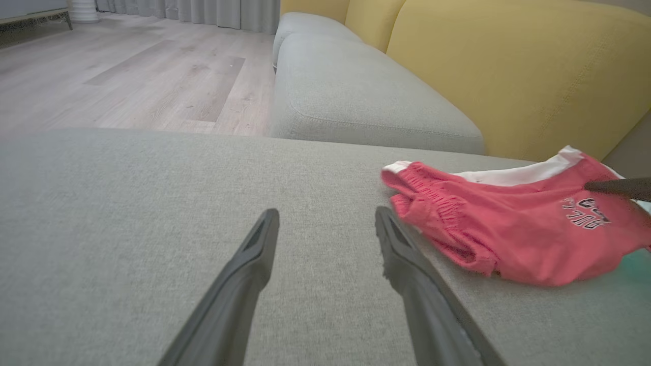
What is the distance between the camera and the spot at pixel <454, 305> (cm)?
About 6.3 centimeters

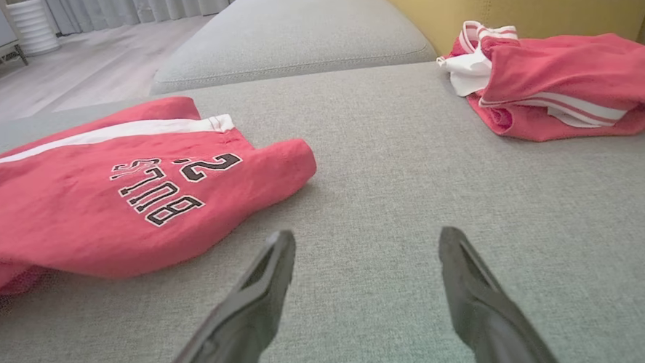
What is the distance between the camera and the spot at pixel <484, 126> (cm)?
About 28.6 centimeters

